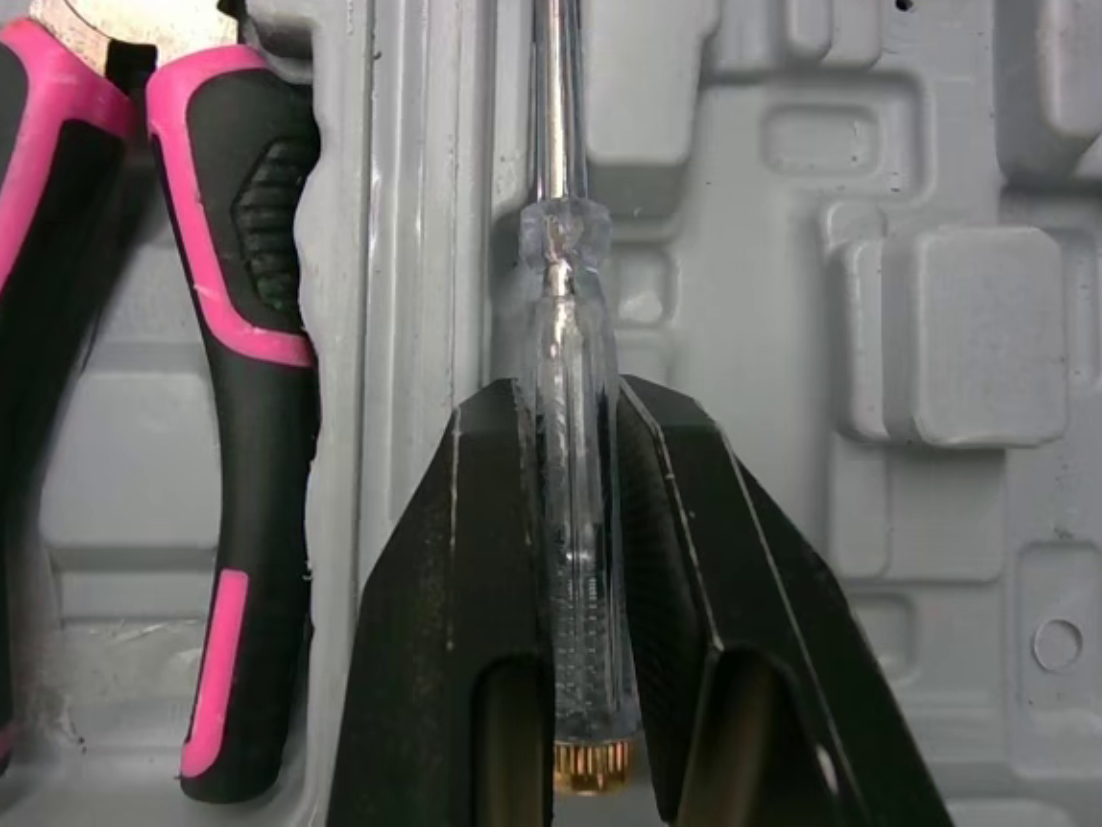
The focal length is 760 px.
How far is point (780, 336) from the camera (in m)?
0.116
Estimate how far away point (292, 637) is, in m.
0.103
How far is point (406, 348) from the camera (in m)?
0.105
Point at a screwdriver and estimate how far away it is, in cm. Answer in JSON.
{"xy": [567, 380], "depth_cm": 9.9}
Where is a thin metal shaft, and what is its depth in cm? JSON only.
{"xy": [559, 54], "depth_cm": 10.7}
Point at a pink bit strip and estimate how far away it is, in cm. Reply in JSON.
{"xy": [171, 89], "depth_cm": 10.3}
